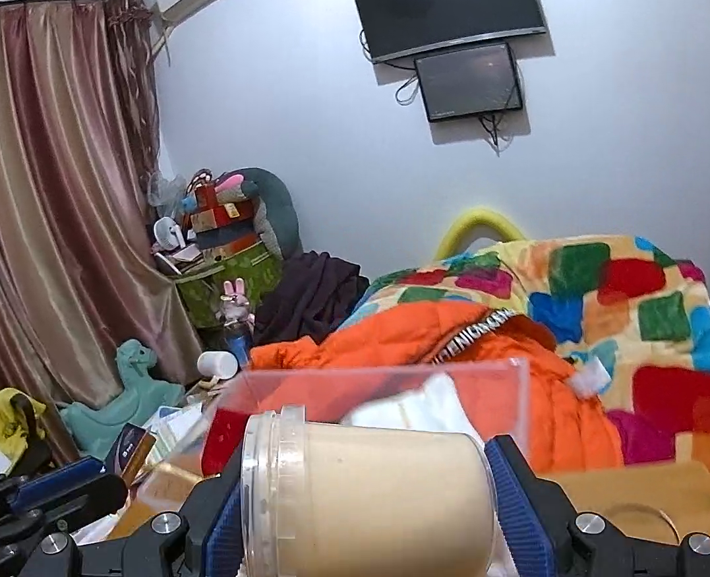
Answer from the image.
1. The spot at x=606, y=348 is how far from the camera?
Options: 0.6 meters | 0.4 meters
0.6 meters
2. Could you estimate how far the spot at x=688, y=367 is from the camera?
Options: 0.3 meters | 0.2 meters | 0.5 meters | 0.8 meters
0.5 meters
3. distance from camera to the spot at x=209, y=347?
Options: 2.0 meters | 4.1 meters
2.0 meters
